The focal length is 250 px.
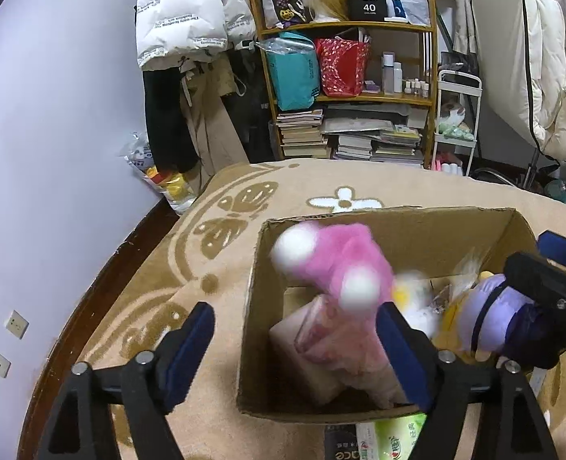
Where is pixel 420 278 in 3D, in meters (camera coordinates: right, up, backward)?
(0.152, -0.053, -0.246)

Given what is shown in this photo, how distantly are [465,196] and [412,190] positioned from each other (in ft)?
0.35

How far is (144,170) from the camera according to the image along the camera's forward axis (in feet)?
3.08

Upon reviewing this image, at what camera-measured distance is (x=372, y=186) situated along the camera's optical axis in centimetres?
40.8

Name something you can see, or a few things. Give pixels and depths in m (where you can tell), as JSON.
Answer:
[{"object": "green tissue pack", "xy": [393, 445]}, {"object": "pink plush bear", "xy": [332, 258], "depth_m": 0.162}, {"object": "pink pack", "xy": [319, 339], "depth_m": 0.141}, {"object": "cluttered shelf", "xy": [348, 95], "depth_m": 0.883}, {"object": "beige patterned carpet", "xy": [217, 249]}, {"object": "open cardboard box", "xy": [388, 221], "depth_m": 0.189}]

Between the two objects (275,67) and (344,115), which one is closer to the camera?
(275,67)

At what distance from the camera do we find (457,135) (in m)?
0.78

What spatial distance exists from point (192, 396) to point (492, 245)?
0.35 meters

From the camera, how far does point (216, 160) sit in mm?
1069

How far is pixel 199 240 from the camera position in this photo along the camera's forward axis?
0.39 metres

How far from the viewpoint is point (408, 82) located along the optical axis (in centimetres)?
83.9

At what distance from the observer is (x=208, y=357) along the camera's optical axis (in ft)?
0.76

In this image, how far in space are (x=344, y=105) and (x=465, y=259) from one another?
3.043ft

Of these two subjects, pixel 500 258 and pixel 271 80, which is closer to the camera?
pixel 500 258

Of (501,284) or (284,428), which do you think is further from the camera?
(284,428)

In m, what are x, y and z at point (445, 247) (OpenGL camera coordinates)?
(0.156, -0.016, -0.206)

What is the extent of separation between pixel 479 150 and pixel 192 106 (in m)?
1.43

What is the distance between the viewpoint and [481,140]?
0.98 m
